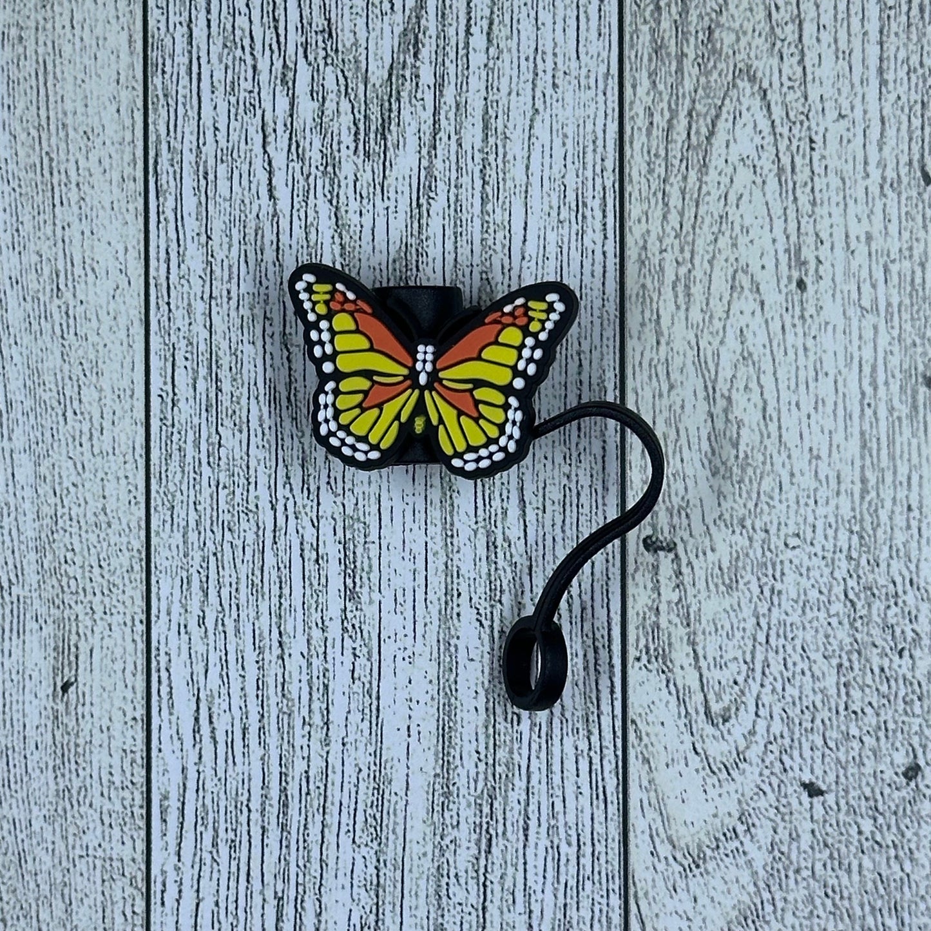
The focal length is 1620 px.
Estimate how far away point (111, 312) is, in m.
0.234
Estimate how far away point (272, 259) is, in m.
0.233
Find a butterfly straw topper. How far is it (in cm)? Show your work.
Position in the image: (455, 412)
Endpoints: (314, 263), (567, 665)
Apparent span = sqrt((567 - 314)^2 + (665 - 263)^2) = 475 px
Actual span: about 6.4 cm
Distance = focal length * actual span / apparent span = 1620 * 6.4 / 475 = 21.8 cm
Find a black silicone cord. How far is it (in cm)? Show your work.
Position in the image: (569, 569)
Endpoints: (518, 706), (633, 412)
Apparent span = sqrt((633 - 518)^2 + (706 - 412)^2) = 316 px
Actual span: about 4.3 cm
Distance = focal length * actual span / apparent span = 1620 * 4.3 / 316 = 22.0 cm
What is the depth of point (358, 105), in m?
0.233
